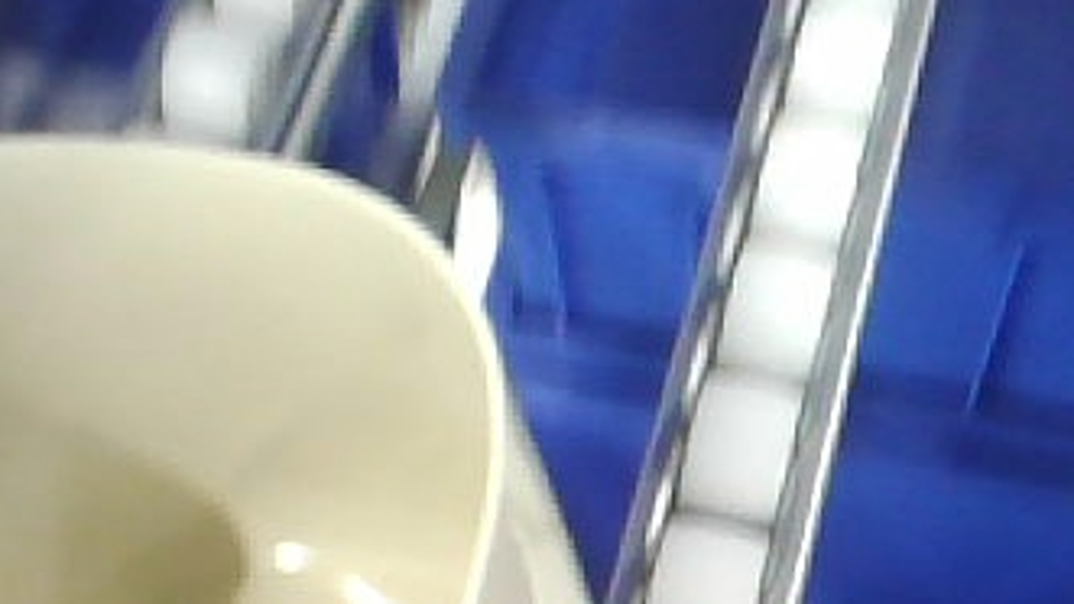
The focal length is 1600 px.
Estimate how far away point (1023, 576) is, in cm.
79.3
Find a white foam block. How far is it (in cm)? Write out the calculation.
Location: (741, 433)
Edges: (690, 434), (788, 457)
Apparent size = sqrt((788 - 690)^2 + (457 - 434)^2) = 101 px
Real size ≈ 2.1 cm
Depth = focal length * real size / apparent size = 1600 * 2.1 / 101 = 33.3 cm
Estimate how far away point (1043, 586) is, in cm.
79.6
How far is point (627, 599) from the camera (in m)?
0.324
